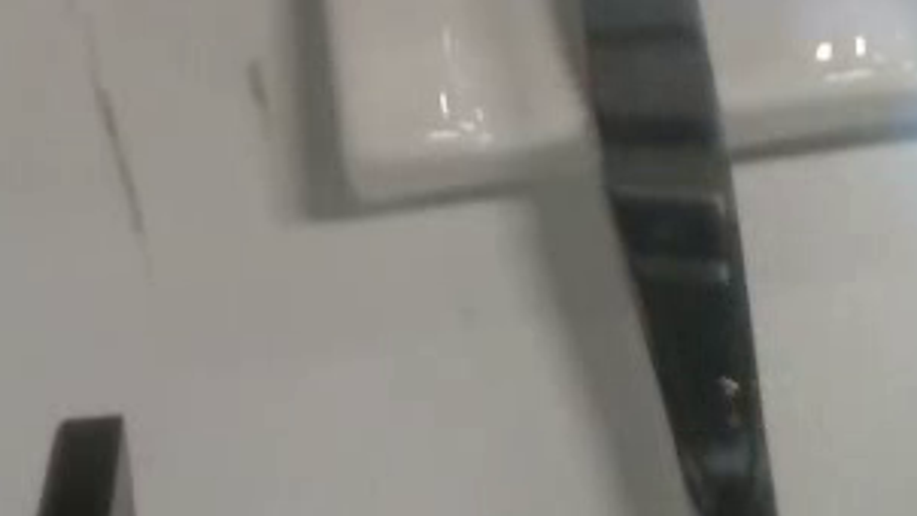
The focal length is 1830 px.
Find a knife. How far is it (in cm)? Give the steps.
Position in the image: (675, 195)
Endpoints: (608, 206), (733, 183)
Size in the image = √((733 − 608)² + (206 − 183)²) = 127 px
Physical size ≈ 1.8 cm
Depth = focal length × physical size / size in the image = 1830 × 1.8 / 127 = 25.9 cm
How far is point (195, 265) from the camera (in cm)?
28.4
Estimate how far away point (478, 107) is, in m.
0.26
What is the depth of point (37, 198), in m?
0.29
